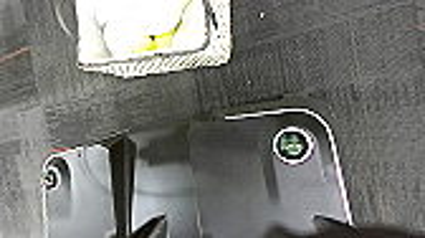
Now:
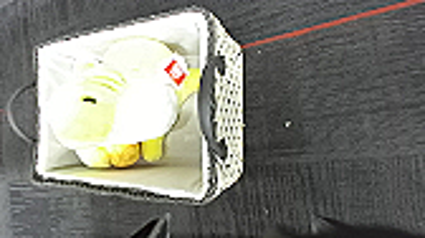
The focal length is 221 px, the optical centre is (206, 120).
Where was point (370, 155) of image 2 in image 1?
[318, 27]
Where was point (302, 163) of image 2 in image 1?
[272, 42]
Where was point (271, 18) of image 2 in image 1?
out of view
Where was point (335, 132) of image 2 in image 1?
[294, 15]
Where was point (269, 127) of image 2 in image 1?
[249, 20]
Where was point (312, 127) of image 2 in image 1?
[279, 14]
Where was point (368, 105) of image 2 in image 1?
out of view
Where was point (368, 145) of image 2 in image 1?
[316, 20]
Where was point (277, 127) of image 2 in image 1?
[254, 19]
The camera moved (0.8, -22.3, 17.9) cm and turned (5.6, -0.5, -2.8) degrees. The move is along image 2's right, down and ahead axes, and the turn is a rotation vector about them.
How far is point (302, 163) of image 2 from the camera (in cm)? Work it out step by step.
In image 1: (272, 42)
Lens distortion: small
With the camera's turn undone = (272, 42) rotated by (-5.6, 0.5, 2.8) degrees = (275, 69)
Shift in y = 69 − 163 = -94 px
Pixels from centre = 69 − 120 = -51 px
Depth = (focal length × move down − pixels from centre × move ahead) ÷ shift = (221 × (-22.3) − (-51) × 17.9) ÷ (-94) = (-4928.3 − (-912.9)) ÷ (-94) = -4015.4 ÷ (-94) = 42.7 cm
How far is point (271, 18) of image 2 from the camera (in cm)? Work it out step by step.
In image 1: out of view, so can't triangulate
Estimated depth ≈ 45.0 cm
